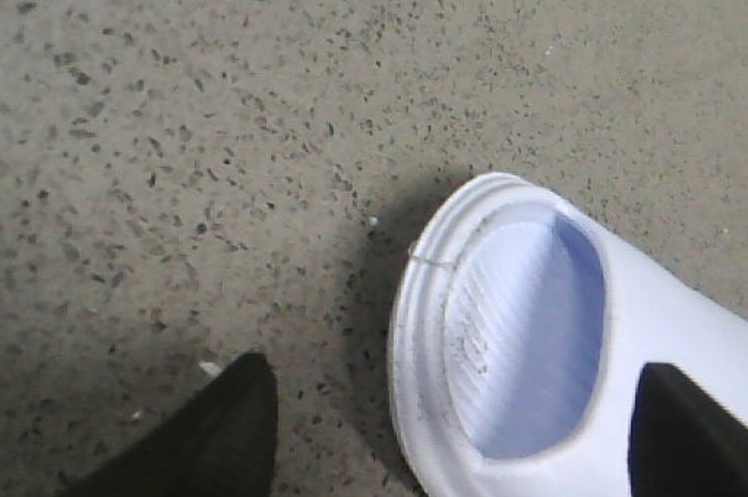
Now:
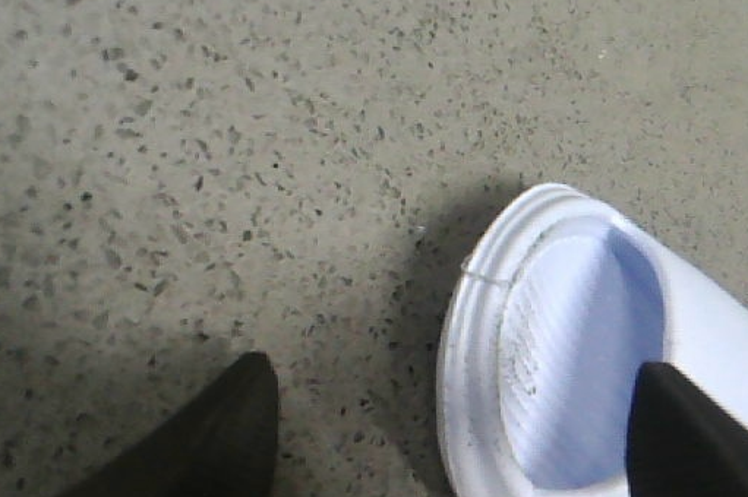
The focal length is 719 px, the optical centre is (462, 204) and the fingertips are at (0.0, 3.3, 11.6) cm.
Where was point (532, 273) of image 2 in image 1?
[478, 257]
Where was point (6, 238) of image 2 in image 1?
out of view
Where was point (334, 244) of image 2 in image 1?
[287, 236]
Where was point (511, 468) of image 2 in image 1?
[460, 439]
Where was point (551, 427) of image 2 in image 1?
[502, 404]
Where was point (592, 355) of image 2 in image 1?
[542, 336]
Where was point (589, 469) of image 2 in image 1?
[536, 440]
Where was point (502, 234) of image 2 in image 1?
[447, 220]
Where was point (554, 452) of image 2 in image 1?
[504, 426]
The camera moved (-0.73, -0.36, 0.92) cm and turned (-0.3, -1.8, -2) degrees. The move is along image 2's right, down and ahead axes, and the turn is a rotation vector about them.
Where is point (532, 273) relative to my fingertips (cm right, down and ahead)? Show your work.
Match in image 1: (478, 257)
Lens distortion: small
Corrected for the turn = (478, 257) rotated by (0.3, 1.8, 2) degrees = (499, 254)
Shift in x = 499 - 532 = -33 px
Pixels from centre = 499 - 462 = 37 px
Depth = (focal length * move right - pixels from centre * move ahead) / shift = (719 * (-0.73) - 37 * 0.92) / (-33) = (-524.87 - 34.04) / (-33) = -558.91 / (-33) = 16.9 cm
Right of the camera = (x - centre x) * depth / focal length = (532 - 462) * 16.9 / 719 = 1.6 cm
Down from the camera = (y - centre y) * depth / focal length = (273 - 204) * 16.9 / 719 = 1.6 cm
From the fingertips = (right, down, depth) - fingertips = (1.6, 1.6, 16.9) - (0.0, 3.3, 11.6) = (1.6, -1.7, 5.3) cm
Between the fingers? no
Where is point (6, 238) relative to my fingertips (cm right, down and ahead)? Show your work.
Match in image 1: out of view, so can't triangulate
Estimated depth ≈ 11.4 cm
Right of the camera = (x - centre x) * depth / focal length = (6 - 462) * 11.4 / 719 = -7.2 cm
Down from the camera = (y - centre y) * depth / focal length = (238 - 204) * 11.4 / 719 = 0.5 cm
From the fingertips = (right, down, depth) - fingertips = (-7.2, 0.5, 11.4) - (0.0, 3.3, 11.6) = (-7.2, -2.8, -0.2) cm
Between the fingers? no
